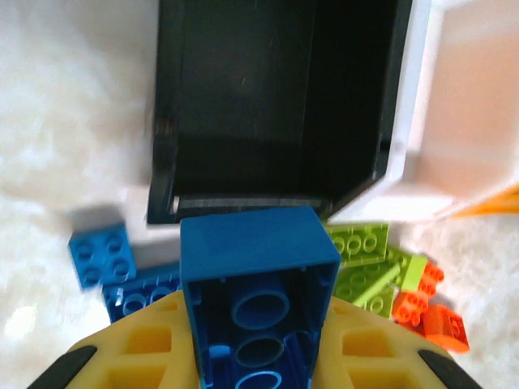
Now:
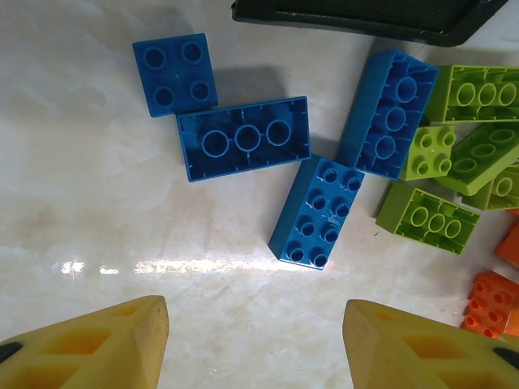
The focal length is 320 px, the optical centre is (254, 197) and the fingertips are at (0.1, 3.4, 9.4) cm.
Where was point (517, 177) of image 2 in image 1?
[387, 296]
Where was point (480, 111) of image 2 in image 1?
[350, 257]
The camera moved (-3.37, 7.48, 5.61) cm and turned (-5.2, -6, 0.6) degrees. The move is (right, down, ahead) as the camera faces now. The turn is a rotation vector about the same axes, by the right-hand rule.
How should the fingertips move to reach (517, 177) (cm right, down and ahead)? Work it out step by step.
Match in image 1: (387, 296)
Lens distortion: small
With the camera's turn undone = (387, 296) rotated by (5.2, 6, -0.6) degrees = (425, 267)
Shift in x = 425 - 517 = -92 px
Pixels from centre = 425 - 254 = 171 px
Depth = (focal length * move right - pixels from centre * move ahead) / shift = (320 * (-3.37) - 171 * 5.61) / (-92) = (-1078.4 - 959.31) / (-92) = -2037.71 / (-92) = 22.1 cm
Right of the camera: about 18.5 cm
Down from the camera: about -1.4 cm
Offset = (right, down, depth) - fingertips = (18.5, -1.4, 22.1) - (0.1, 3.4, 9.4) = (18.4, -4.8, 12.7) cm
Between the fingers? no
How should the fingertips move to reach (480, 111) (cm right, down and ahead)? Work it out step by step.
Match in image 1: (350, 257)
Lens distortion: small
With the camera's turn undone = (350, 257) rotated by (5.2, 6, -0.6) degrees = (387, 228)
Shift in y = 228 - 111 = 117 px
Pixels from centre = 228 - 197 = 31 px
Depth = (focal length * move down - pixels from centre * move ahead) / shift = (320 * 7.48 - 31 * 5.61) / 117 = (2393.6 - 173.91) / 117 = 2219.69 / 117 = 19.0 cm
Right of the camera: about 13.6 cm
Down from the camera: about -5.2 cm
Offset = (right, down, depth) - fingertips = (13.6, -5.2, 19.0) - (0.1, 3.4, 9.4) = (13.5, -8.6, 9.6) cm
Between the fingers? no
